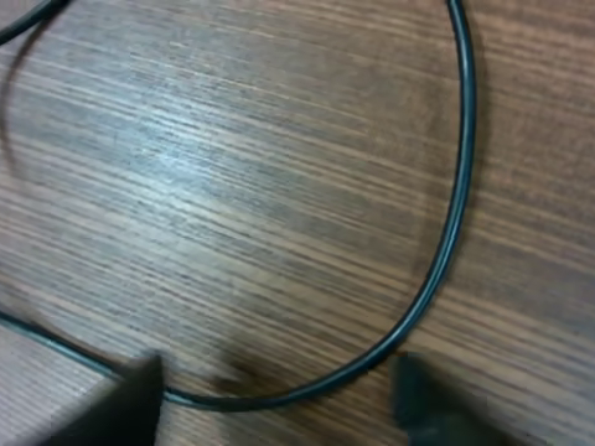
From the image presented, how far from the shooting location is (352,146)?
0.106 m

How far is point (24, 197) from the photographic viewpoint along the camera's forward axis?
0.124 m

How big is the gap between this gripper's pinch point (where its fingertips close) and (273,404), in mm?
18

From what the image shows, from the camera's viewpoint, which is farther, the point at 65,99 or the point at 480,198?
the point at 65,99

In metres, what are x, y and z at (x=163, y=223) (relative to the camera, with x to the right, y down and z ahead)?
(-0.039, 0.000, 0.115)

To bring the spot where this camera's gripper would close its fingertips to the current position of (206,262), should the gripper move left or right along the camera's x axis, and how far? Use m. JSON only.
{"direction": "left", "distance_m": 0.022}

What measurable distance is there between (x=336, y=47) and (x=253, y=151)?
36 millimetres

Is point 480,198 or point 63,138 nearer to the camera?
point 480,198

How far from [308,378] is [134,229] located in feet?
0.212

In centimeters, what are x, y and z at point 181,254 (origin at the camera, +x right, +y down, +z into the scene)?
(-3.3, 0.9, 11.3)

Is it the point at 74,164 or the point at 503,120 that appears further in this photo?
the point at 74,164

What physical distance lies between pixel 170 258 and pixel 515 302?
90mm

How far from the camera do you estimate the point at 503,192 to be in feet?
0.323

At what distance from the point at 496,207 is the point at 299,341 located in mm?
60

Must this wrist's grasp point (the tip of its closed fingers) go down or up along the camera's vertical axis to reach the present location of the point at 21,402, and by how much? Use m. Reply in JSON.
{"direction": "down", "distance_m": 0.021}

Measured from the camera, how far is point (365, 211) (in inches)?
4.11

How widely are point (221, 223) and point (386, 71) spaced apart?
6.0 centimetres

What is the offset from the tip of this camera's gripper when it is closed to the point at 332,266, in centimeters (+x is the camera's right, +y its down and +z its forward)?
(1.2, -2.3, 1.0)

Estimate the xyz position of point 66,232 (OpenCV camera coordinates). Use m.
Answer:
(-0.071, 0.003, 0.121)

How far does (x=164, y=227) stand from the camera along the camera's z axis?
0.376 ft

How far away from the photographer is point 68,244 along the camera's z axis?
120 mm

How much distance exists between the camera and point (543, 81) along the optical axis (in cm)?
9.8

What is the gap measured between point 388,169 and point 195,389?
80 millimetres

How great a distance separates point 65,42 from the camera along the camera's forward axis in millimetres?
124

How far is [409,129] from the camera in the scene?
0.339ft
